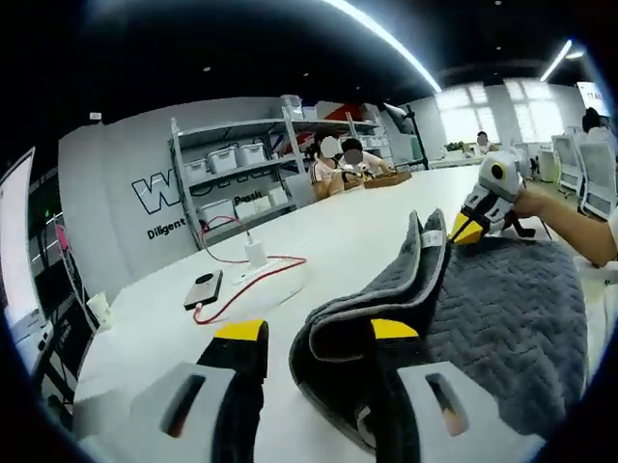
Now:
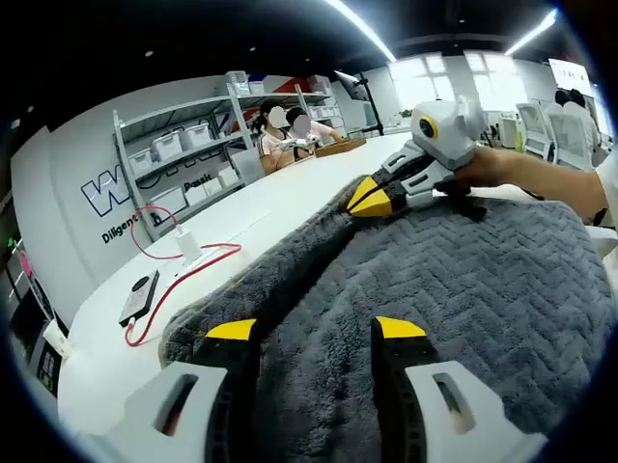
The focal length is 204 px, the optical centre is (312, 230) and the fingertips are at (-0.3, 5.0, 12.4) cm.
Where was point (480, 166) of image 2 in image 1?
[523, 202]
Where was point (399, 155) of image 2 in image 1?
[473, 196]
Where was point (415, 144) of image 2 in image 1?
[482, 186]
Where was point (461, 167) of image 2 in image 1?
[515, 201]
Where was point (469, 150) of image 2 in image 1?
[518, 189]
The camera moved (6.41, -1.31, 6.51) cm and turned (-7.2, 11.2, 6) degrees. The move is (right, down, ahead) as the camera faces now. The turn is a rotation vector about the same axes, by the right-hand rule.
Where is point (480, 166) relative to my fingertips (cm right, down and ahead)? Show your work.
In image 1: (523, 202)
Lens distortion: too large to triangulate
Estimated depth ~ 16.8 cm
Right of the camera ~ 19.5 cm
Down from the camera ~ -7.5 cm
From the fingertips = (right, down, depth) - fingertips = (19.5, -7.5, 16.8) - (-0.3, 5.0, 12.4) = (19.8, -12.5, 4.4) cm
Would the fingertips close on that exact spot? no
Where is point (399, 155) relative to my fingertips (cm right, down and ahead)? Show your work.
In image 1: (473, 196)
Lens distortion: too large to triangulate
Estimated depth ~ 21.8 cm
Right of the camera ~ 10.4 cm
Down from the camera ~ -9.0 cm
From the fingertips = (right, down, depth) - fingertips = (10.4, -9.0, 21.8) - (-0.3, 5.0, 12.4) = (10.7, -14.0, 9.4) cm
Would the fingertips close on that exact spot? no
